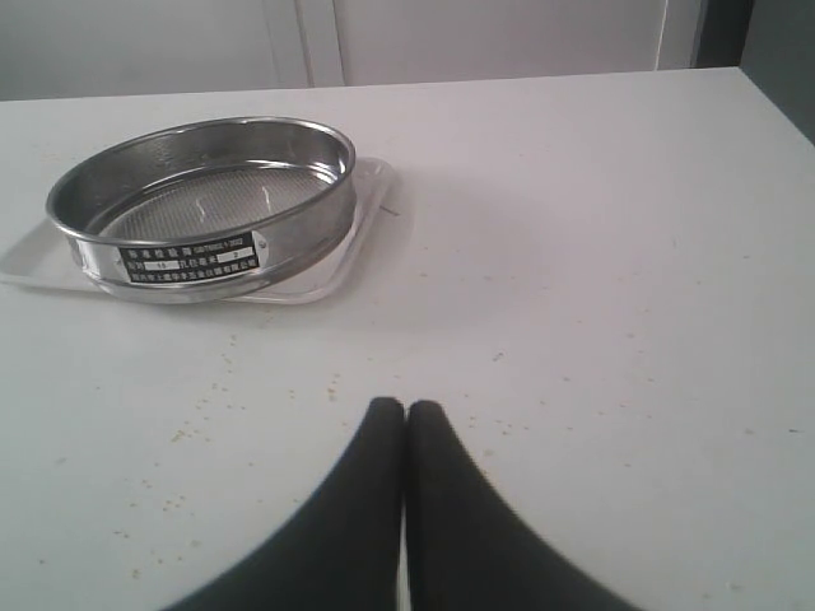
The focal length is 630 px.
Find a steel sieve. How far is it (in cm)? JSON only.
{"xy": [191, 248], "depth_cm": 37.0}
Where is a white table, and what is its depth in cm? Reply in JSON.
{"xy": [574, 318], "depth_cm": 36.8}
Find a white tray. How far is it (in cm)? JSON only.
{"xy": [362, 210], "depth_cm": 47.8}
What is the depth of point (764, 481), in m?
0.273
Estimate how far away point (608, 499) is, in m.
0.273
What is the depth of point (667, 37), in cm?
79.2
